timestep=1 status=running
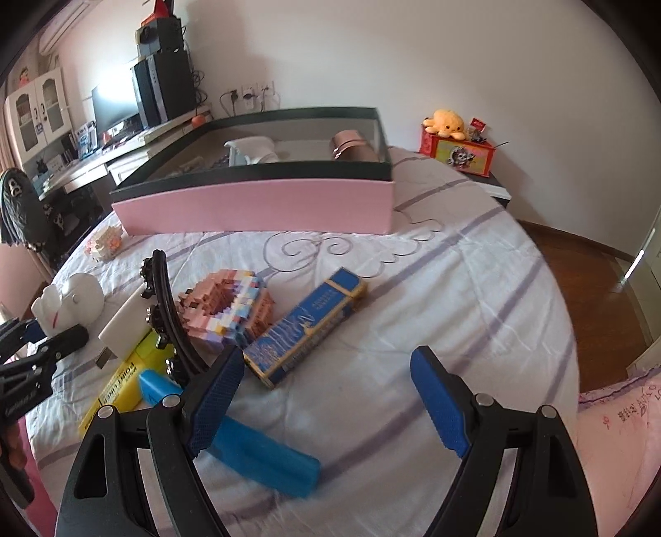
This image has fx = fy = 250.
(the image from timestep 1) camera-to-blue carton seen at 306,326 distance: 0.13 m
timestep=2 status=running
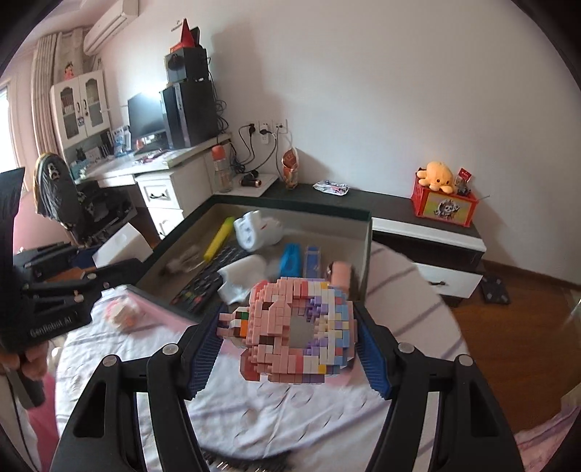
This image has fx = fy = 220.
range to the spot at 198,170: 1.04 m
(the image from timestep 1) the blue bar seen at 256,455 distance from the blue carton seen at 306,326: 0.07 m
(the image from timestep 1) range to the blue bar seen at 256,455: 0.08 m
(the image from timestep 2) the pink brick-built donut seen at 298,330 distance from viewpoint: 0.09 m
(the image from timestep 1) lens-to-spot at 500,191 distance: 0.87 m
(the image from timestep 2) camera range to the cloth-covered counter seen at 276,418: 0.16 m
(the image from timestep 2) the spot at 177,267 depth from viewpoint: 0.30 m
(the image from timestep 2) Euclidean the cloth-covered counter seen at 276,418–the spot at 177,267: 0.24 m
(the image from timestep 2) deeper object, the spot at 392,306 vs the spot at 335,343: the spot at 392,306
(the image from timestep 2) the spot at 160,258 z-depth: 0.29 m
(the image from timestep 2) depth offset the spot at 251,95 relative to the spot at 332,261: 0.73 m
